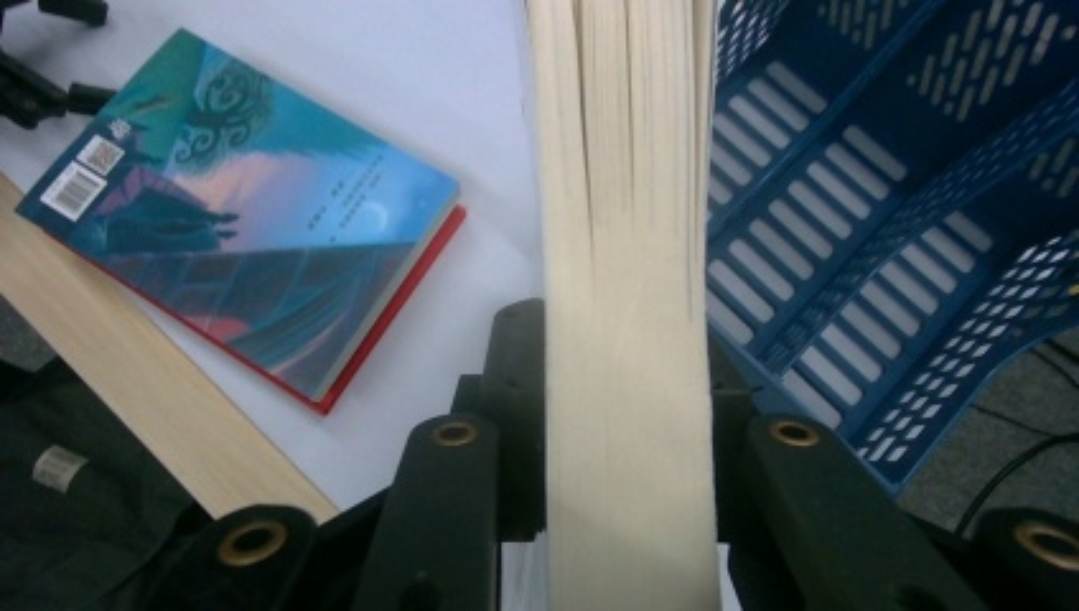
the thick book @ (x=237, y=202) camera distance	36 cm.
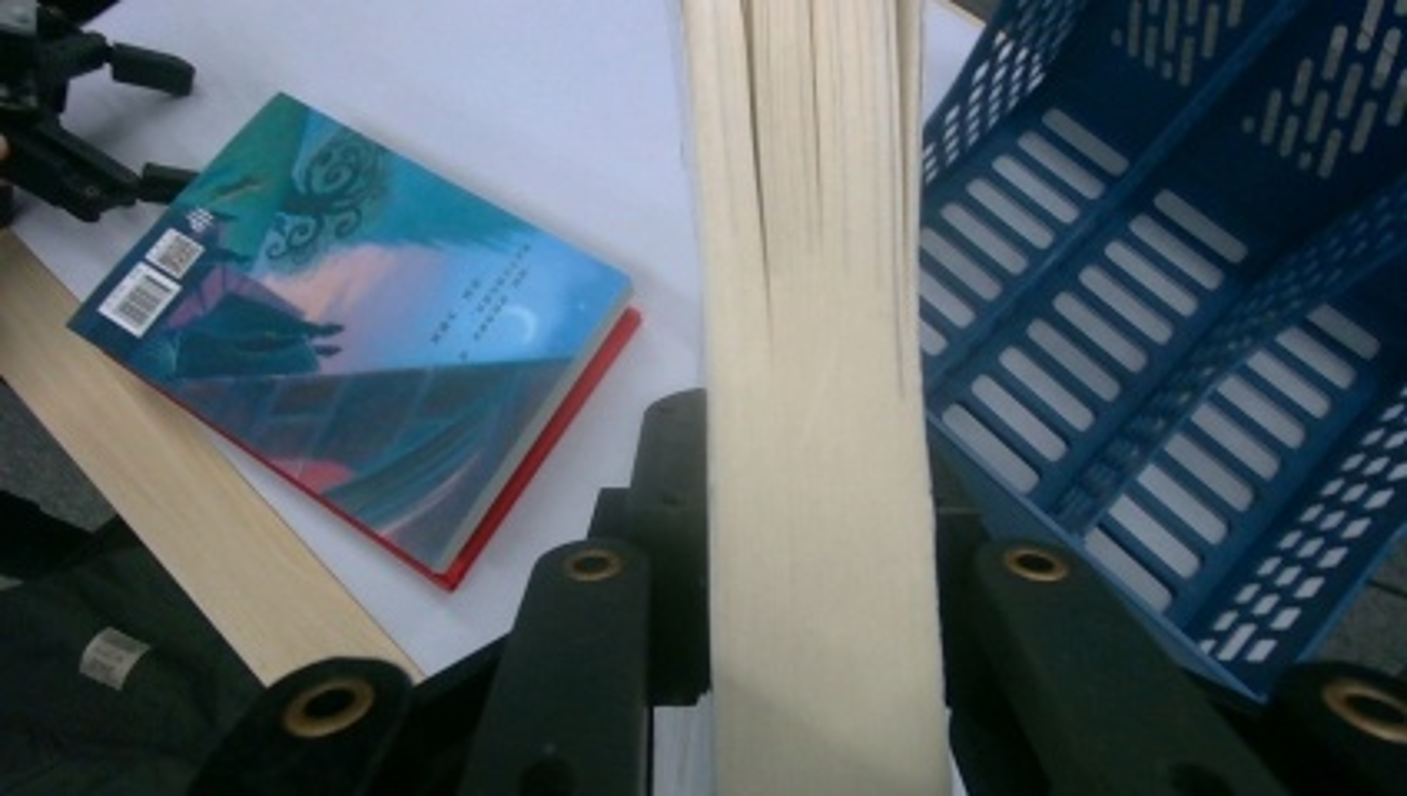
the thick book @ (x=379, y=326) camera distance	36 cm.
